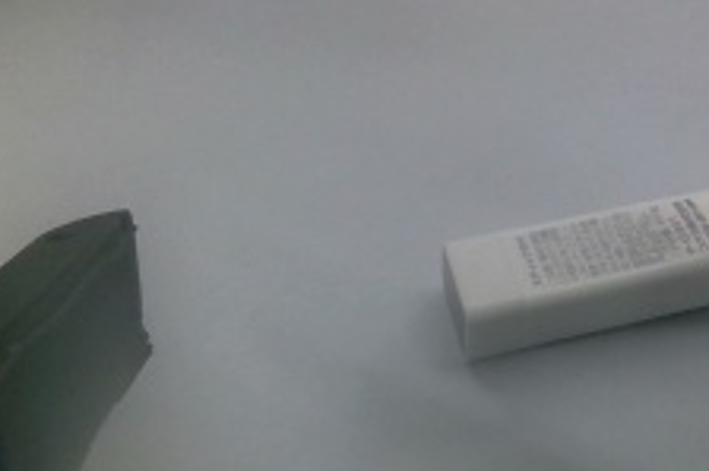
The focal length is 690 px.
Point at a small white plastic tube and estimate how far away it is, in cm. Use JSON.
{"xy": [552, 282], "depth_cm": 13.3}
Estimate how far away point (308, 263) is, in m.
0.164
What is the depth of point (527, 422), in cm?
13.7
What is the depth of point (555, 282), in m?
0.133
